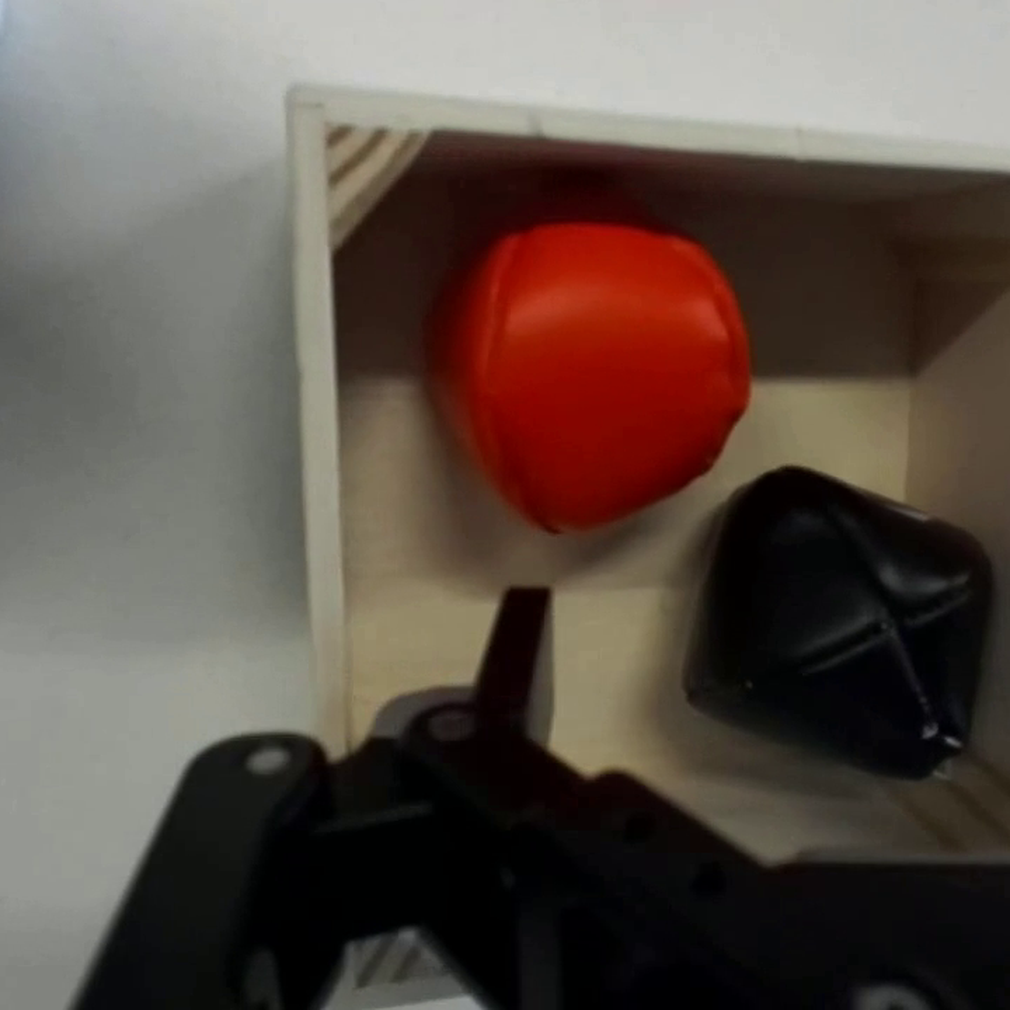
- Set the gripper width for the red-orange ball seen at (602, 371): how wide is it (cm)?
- 5.0cm
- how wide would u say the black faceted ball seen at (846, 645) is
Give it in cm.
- 5.3cm
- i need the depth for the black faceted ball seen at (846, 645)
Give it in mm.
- 181mm
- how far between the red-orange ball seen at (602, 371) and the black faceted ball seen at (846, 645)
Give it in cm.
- 6.5cm
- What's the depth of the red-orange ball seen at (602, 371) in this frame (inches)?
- 6.4in
